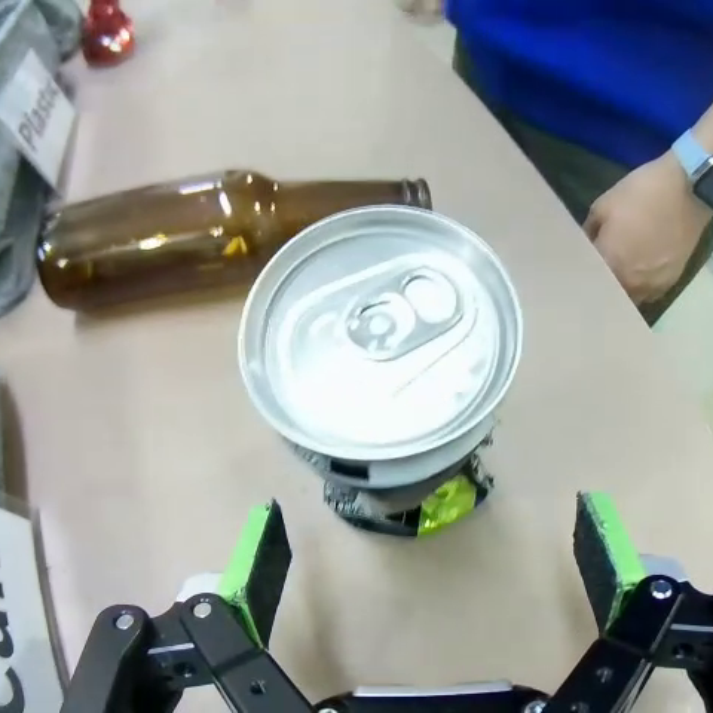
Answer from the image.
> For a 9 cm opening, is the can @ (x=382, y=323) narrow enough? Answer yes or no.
yes
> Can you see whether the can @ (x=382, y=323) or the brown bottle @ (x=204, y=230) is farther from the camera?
brown bottle
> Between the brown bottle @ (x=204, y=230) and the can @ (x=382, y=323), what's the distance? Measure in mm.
158
